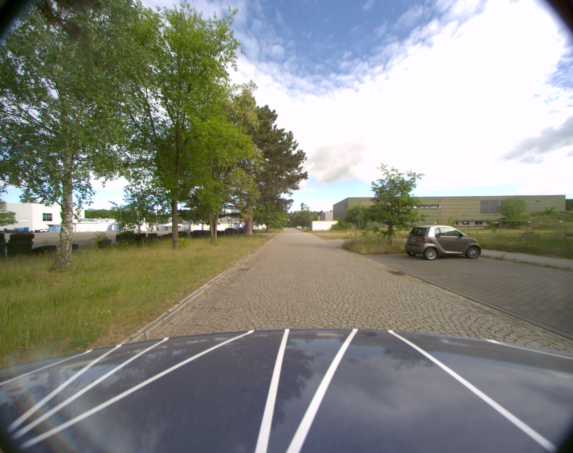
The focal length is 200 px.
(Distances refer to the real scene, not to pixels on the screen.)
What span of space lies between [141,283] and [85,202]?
601cm

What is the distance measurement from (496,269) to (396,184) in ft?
23.0

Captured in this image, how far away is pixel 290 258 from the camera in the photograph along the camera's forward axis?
34.3 ft

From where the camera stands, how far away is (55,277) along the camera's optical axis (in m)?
5.51

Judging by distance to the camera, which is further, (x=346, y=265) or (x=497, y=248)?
(x=497, y=248)

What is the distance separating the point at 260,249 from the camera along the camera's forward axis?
14.4 m

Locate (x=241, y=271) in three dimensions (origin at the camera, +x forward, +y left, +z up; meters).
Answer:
(8.13, 1.86, -1.71)

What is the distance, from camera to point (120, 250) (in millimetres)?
10926

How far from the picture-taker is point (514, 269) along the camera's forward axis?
7.29 metres

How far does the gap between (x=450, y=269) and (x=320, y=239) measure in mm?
16257

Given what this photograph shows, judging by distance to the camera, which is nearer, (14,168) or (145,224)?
(14,168)

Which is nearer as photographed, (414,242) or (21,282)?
(21,282)

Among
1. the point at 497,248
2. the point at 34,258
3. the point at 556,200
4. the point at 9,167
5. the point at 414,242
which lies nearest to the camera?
the point at 9,167

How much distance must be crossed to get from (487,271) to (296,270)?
22.5 ft

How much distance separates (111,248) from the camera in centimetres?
1061

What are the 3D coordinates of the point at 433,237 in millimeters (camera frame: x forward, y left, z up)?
(8975, -6499, -404)

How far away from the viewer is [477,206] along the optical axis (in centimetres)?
6331

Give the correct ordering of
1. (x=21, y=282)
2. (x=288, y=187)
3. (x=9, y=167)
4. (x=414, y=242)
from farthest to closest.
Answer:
(x=288, y=187) > (x=414, y=242) > (x=9, y=167) > (x=21, y=282)

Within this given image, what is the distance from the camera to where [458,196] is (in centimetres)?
6325

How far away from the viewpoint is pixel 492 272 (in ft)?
23.5

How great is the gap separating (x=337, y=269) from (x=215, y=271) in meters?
4.55

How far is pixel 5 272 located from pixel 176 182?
642cm

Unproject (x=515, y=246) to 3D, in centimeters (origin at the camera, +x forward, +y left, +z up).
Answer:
(1029, -1165, -92)
